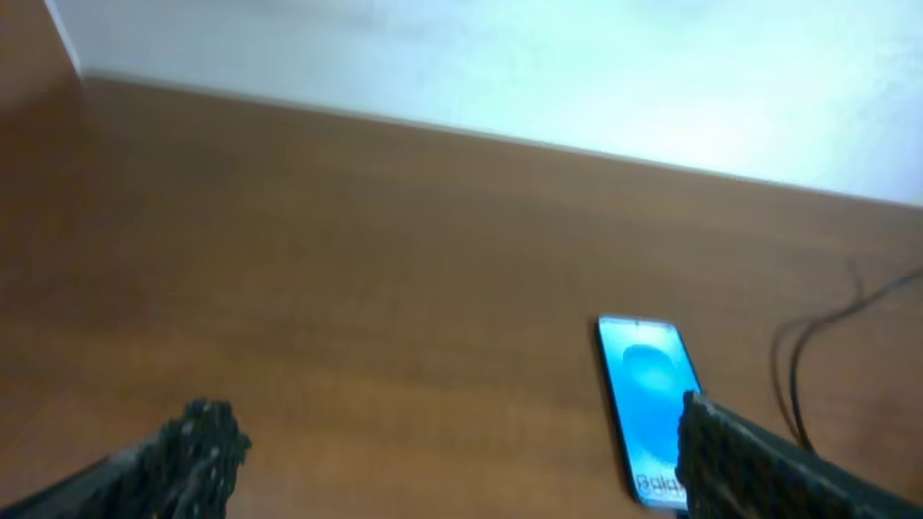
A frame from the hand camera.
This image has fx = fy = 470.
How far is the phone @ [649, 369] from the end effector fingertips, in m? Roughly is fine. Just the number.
0.33
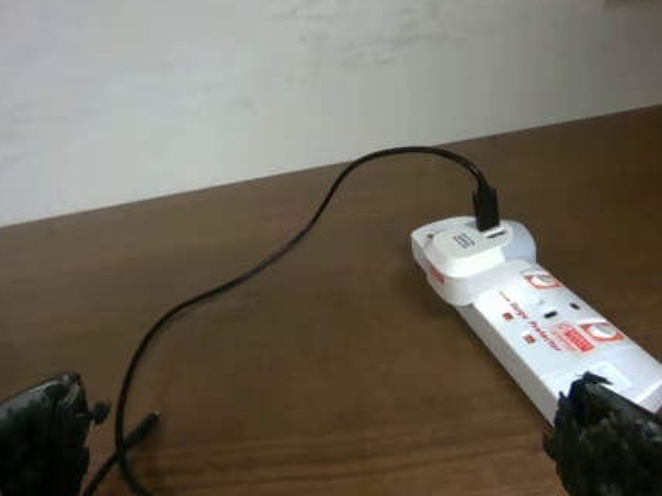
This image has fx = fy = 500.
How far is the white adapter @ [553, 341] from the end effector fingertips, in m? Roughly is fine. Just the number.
0.23
